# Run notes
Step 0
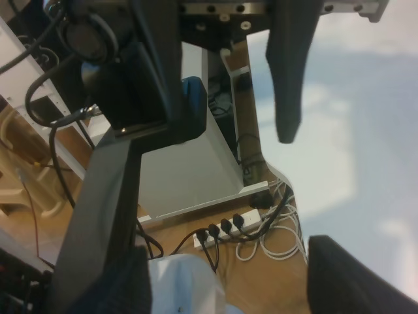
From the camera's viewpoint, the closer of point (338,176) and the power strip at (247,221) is point (338,176).
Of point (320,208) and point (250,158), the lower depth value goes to point (320,208).
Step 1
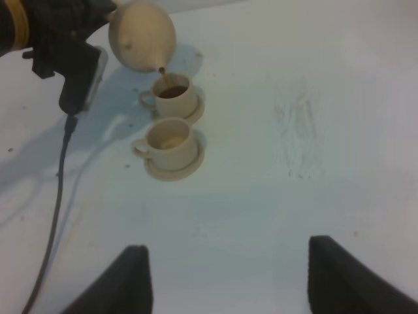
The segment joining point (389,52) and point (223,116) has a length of 247 millimeters.
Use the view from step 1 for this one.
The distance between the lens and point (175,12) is 736 millimeters.
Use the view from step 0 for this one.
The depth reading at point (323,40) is 597 millimeters.
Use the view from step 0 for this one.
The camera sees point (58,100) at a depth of 999 millimeters.
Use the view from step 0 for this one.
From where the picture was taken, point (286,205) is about 1235 millimeters away.
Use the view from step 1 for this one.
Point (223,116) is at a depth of 524 millimeters.
